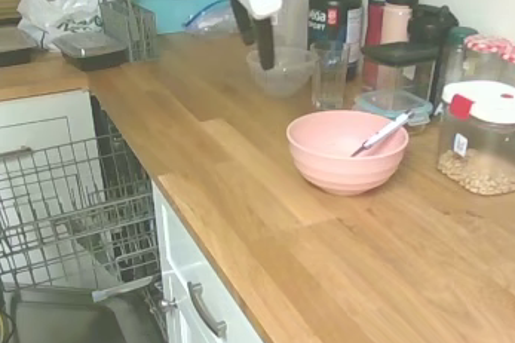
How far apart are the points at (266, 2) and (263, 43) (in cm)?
8.7
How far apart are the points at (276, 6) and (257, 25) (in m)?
0.06
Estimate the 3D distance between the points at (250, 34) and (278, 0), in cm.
17.1
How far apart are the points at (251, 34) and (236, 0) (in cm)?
5.9
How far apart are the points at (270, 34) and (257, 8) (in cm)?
7.8
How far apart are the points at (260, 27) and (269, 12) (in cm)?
5.2
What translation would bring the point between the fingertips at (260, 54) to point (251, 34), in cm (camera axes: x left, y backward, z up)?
1.4, -2.2, 3.5
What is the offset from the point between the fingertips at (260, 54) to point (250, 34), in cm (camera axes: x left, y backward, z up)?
1.6, -2.1, 3.5
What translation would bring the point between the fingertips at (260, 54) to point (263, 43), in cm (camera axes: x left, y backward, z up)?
-0.4, 6.8, -0.2
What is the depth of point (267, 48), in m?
0.79
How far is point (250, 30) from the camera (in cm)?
86.3
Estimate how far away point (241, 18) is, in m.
0.85
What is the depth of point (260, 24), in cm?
75.4
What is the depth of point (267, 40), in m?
0.78
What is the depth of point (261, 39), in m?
0.77
